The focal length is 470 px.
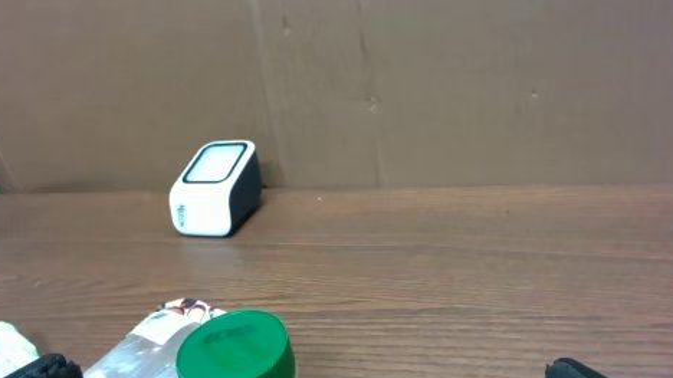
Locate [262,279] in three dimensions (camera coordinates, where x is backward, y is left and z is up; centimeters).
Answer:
(-47.6, 7.7, -9.4)

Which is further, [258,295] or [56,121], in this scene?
[56,121]

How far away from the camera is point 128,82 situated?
718 millimetres

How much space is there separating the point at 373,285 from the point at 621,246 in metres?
0.237

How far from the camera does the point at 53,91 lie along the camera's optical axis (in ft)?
2.545

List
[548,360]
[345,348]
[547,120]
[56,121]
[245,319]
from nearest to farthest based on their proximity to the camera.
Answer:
[245,319] < [548,360] < [345,348] < [547,120] < [56,121]

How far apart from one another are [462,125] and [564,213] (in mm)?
159

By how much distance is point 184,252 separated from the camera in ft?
1.833

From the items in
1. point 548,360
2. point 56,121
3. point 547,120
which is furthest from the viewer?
point 56,121

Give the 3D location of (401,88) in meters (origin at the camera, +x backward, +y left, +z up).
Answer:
(-0.594, -0.081, 0.126)

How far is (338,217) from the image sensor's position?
583 millimetres

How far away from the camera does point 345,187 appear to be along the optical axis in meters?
0.670

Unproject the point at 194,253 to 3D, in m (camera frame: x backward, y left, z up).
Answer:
(-0.551, 0.170, -0.078)

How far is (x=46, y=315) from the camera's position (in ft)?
1.538

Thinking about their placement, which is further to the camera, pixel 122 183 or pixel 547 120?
pixel 122 183

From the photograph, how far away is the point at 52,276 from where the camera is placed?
21.56 inches

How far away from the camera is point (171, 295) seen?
0.474m

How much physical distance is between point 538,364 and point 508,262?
5.26 inches

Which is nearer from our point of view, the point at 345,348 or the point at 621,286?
the point at 345,348

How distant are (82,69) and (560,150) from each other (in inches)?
27.92

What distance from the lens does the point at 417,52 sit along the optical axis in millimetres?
570

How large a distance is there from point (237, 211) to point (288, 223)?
6.5cm

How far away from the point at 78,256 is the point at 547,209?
57.9 centimetres
